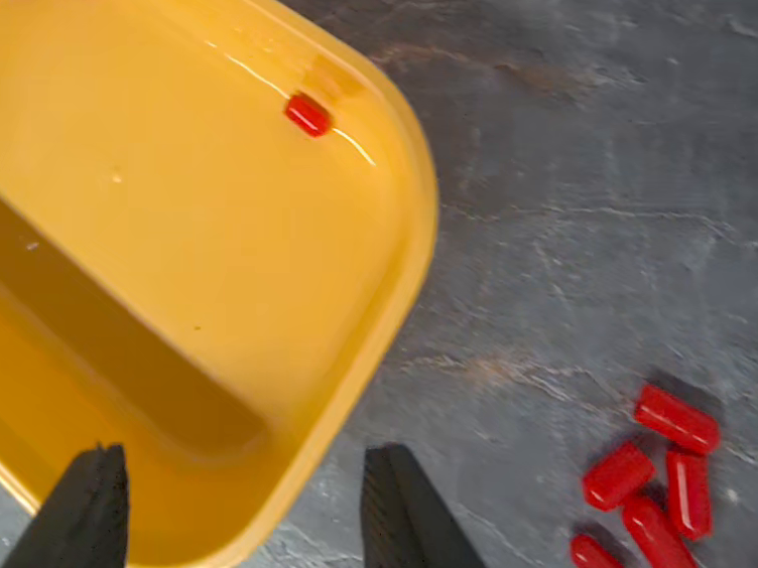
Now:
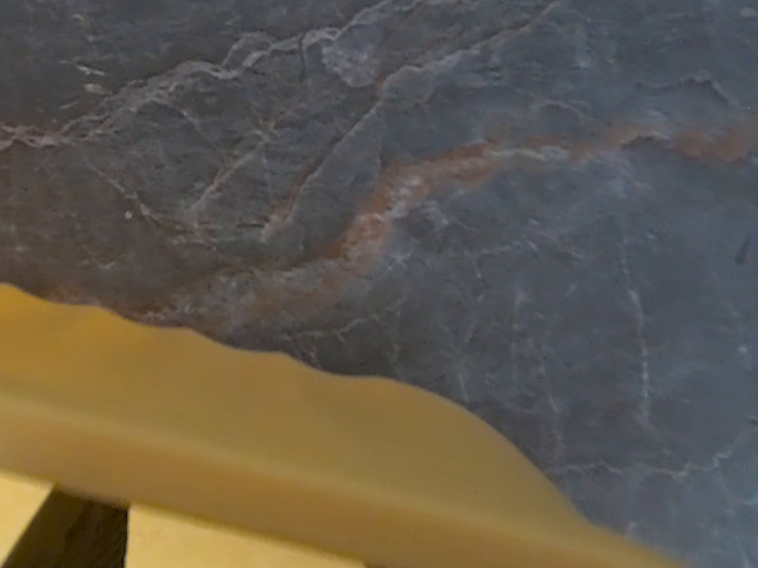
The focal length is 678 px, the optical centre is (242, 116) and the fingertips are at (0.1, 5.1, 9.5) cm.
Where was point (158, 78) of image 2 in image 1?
out of view
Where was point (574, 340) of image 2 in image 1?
[444, 142]
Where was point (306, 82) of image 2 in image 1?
out of view
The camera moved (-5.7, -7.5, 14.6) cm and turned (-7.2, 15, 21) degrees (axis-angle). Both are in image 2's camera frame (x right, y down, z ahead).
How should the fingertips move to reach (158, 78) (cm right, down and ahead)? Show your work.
Same point in image 1: out of view, so can't triangulate
Depth by eye ≈ 12.0 cm
Right of the camera = (x - centre x) * depth / focal length = (158 - 242) * 12.0 / 678 = -1.5 cm
Down from the camera = (y - centre y) * depth / focal length = (78 - 116) * 12.0 / 678 = -0.7 cm
From the fingertips = (right, down, depth) - fingertips = (-1.5, -0.7, 12.0) - (0.1, 5.1, 9.5) = (-1.6, -5.8, 2.5) cm
Would closing now pinch that exact spot? no
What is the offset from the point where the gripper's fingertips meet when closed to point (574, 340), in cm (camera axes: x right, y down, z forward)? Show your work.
Same point in image 1: (444, 142)
Lens distortion: small
With the camera's turn undone = (444, 142) rotated by (7.2, -15, -21) degrees = (246, 19)
Shift in x = 246 - 574 = -328 px
Pixels from centre = 246 - 242 = 4 px
Depth = (focal length * move right - pixels from centre * move ahead) / shift = (678 * (-5.7) - 4 * 14.6) / (-328) = (-3864.6 - 58.4) / (-328) = -3923 / (-328) = 12.0 cm
Right of the camera ≈ 5.9 cm
Down from the camera ≈ 3.7 cm
From the fingertips = (right, down, depth) - fingertips = (5.9, 3.7, 12.0) - (0.1, 5.1, 9.5) = (5.8, -1.4, 2.5) cm
Would closing now pinch that exact spot? no
